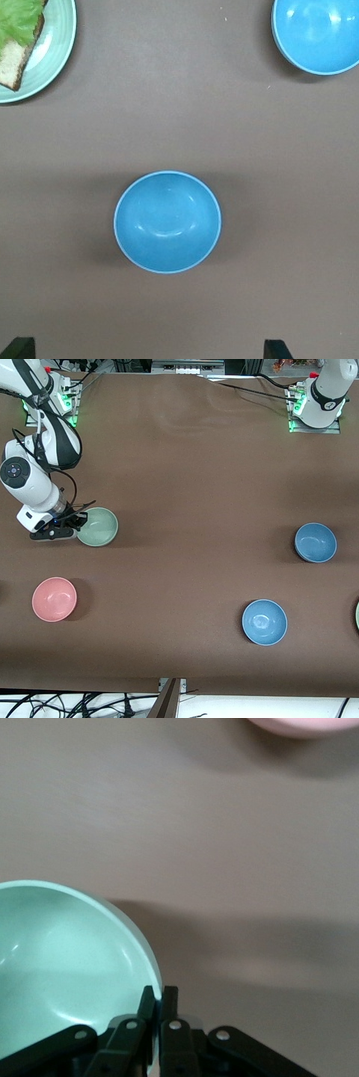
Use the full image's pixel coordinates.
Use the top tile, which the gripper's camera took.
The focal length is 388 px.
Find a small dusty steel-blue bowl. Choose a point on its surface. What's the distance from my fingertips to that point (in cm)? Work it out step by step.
Where the fingertips would meet: pixel (151, 347), depth: about 16.4 cm
Small dusty steel-blue bowl: pixel (167, 223), depth: about 52.5 cm
Ahead = object depth - fingertip depth = 52.5 - 16.4 = 36.1 cm
Right of the fingertips: about -0.1 cm
Down from the fingertips: about -3.4 cm
Total distance = sqrt(ahead^2 + right^2 + down^2) = sqrt(36.1^2 + (-0.1)^2 + (-3.4)^2) = 36.3 cm
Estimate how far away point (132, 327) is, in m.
0.574
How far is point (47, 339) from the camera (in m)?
0.568
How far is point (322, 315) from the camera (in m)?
0.595
